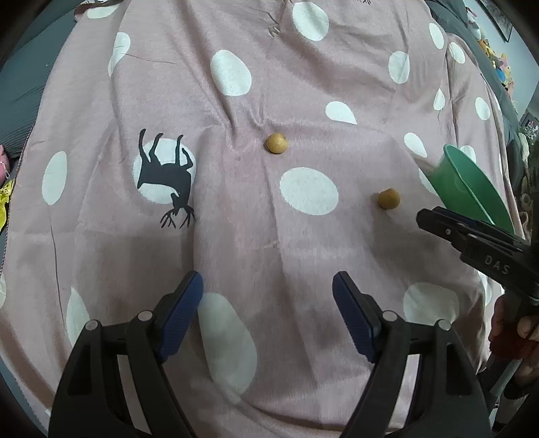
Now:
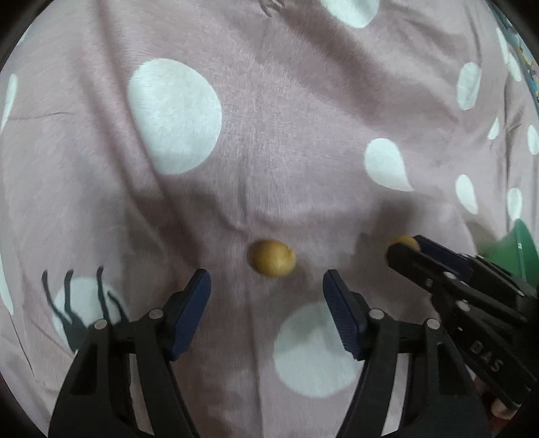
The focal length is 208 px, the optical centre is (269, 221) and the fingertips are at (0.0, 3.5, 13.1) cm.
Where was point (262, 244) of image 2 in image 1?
[271, 135]
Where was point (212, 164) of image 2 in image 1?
[248, 97]
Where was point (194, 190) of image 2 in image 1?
[240, 105]
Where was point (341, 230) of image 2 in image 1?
[313, 136]
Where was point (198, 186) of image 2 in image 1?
[242, 104]
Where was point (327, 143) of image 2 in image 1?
[303, 99]
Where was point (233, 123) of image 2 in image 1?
[257, 83]
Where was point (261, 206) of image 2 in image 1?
[270, 117]
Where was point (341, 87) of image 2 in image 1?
[309, 71]
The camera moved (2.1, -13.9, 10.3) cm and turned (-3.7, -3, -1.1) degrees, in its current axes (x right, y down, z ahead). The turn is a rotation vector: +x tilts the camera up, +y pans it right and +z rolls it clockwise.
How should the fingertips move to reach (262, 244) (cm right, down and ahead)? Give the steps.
In image 1: (271, 135)
Lens distortion: too large to triangulate
Estimated depth: about 13.7 cm
Right of the camera = (x - centre x) * depth / focal length = (262 - 269) * 13.7 / 208 = -0.5 cm
Down from the camera = (y - centre y) * depth / focal length = (244 - 221) * 13.7 / 208 = 1.5 cm
Offset = (right, down, depth) - fingertips = (-0.5, 1.5, 13.7) - (0.0, 3.5, 13.1) = (-0.5, -2.0, 0.6) cm
Between the fingers? maybe
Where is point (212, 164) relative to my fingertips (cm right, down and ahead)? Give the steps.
In image 1: (248, 97)
Lens distortion: too large to triangulate
Estimated depth: about 11.5 cm
Right of the camera: about -3.3 cm
Down from the camera: about -3.3 cm
Offset = (right, down, depth) - fingertips = (-3.3, -3.3, 11.5) - (0.0, 3.5, 13.1) = (-3.3, -6.8, -1.6) cm
Between the fingers? no
